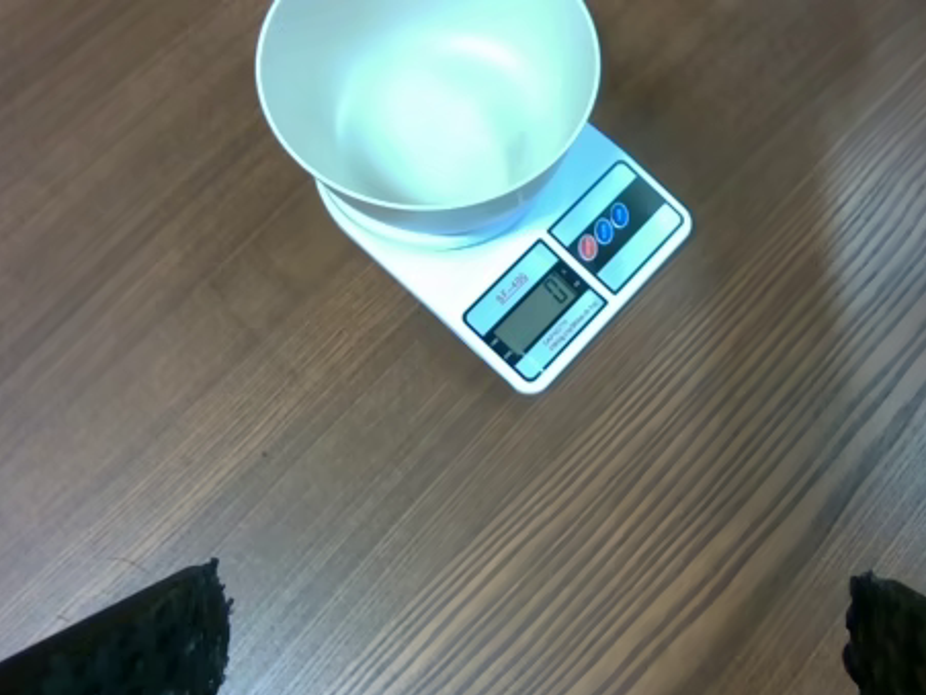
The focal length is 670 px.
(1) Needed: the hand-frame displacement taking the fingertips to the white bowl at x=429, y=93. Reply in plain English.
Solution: Estimate: 7 centimetres left, 5 centimetres up and 35 centimetres forward.
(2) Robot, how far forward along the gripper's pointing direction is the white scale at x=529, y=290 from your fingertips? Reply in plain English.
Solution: About 29 centimetres along the axis.
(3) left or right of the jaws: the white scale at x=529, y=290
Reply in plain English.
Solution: I'd say left.
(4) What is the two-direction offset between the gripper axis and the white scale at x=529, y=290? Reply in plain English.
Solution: Aligning the claw with the white scale at x=529, y=290 in the end effector's frame takes 1 centimetre left and 5 centimetres down.
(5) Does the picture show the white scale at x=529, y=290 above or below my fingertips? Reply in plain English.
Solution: In the picture, the white scale at x=529, y=290 is above the fingertips.
